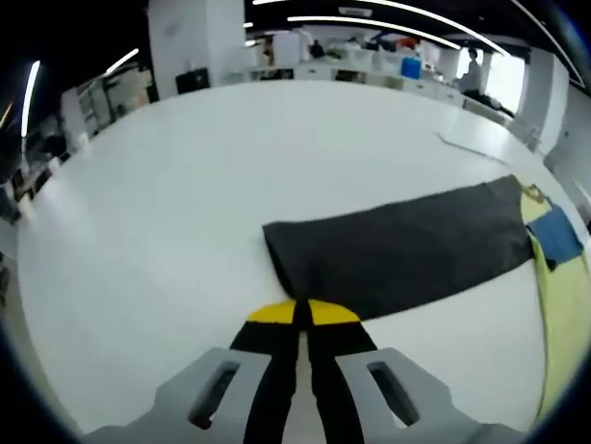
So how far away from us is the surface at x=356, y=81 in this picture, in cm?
Maybe 361.8 centimetres.
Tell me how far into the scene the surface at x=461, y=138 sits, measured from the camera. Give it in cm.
Maybe 34.6 centimetres.
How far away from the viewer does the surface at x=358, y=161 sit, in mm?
About 266 millimetres from the camera.
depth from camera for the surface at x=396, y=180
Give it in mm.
Roughly 232 millimetres.
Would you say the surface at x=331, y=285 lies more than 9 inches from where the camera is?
No.
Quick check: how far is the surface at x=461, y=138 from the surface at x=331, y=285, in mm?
It comes to 499 millimetres.
